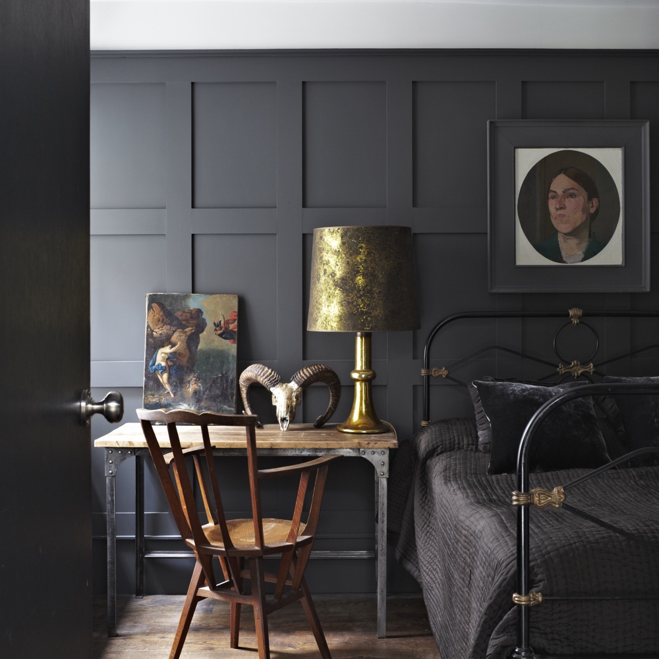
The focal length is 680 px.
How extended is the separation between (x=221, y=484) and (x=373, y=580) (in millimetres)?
869

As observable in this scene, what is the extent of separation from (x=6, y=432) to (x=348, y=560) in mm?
2661

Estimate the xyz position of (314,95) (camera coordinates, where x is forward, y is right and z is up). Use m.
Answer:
(3.27, -0.07, 1.13)

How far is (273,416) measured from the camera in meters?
3.30

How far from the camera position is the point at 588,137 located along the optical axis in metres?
3.22

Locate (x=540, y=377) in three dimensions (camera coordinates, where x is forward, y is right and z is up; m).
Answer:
(3.28, 1.02, -0.23)

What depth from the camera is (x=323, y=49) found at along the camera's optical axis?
3.21m

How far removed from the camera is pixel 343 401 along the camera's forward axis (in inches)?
130

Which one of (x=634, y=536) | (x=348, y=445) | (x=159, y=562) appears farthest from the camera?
(x=159, y=562)

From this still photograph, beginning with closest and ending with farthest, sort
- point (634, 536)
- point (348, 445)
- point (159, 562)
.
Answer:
point (634, 536) → point (348, 445) → point (159, 562)

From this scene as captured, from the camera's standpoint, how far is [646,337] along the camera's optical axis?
3291 mm

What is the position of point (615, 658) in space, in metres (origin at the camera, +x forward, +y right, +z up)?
(1.62, 0.69, -0.79)

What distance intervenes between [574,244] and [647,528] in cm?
171

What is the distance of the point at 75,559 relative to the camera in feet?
3.70

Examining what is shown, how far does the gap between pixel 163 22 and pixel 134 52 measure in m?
0.20

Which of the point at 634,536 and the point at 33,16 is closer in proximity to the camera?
the point at 33,16

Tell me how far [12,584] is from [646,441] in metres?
2.47

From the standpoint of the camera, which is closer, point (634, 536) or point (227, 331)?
point (634, 536)

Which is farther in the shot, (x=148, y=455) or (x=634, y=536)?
(x=148, y=455)

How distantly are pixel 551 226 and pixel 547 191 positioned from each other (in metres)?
0.17

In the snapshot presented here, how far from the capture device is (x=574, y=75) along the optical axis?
326 centimetres

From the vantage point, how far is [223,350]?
324cm

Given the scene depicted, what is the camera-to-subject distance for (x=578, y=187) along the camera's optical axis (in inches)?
127
